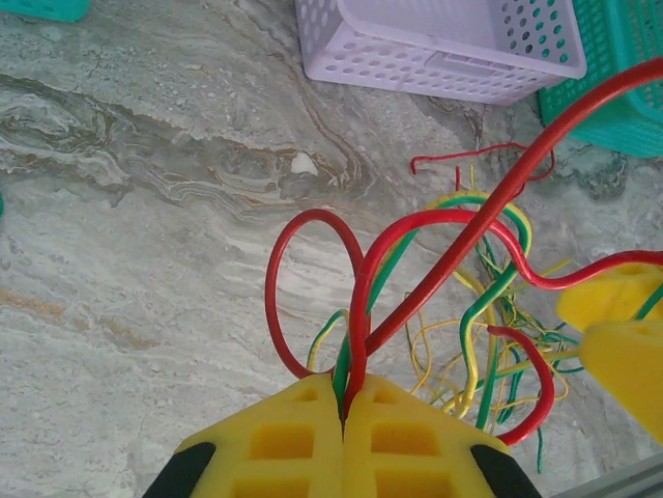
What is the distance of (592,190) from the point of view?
1.555 feet

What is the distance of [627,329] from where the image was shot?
0.124 m

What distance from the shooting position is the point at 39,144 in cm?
23.8

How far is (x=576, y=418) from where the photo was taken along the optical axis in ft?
1.285

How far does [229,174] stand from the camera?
0.937ft

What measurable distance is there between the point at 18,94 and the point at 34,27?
0.154 ft

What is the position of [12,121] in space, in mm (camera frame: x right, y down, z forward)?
(-189, -74, 234)

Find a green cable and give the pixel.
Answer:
(341, 375)

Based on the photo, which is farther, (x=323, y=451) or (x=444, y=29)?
(x=444, y=29)

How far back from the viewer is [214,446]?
2.46 inches

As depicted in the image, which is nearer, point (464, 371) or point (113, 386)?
point (113, 386)

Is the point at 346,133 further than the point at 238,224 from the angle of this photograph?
Yes

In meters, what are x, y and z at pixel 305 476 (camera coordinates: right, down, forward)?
(-0.004, 0.032, 0.056)

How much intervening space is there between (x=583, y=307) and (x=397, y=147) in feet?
0.746

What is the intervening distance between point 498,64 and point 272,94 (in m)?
0.182

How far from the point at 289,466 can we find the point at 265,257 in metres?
0.233

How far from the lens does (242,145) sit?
294 millimetres

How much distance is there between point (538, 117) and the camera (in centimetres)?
45.4
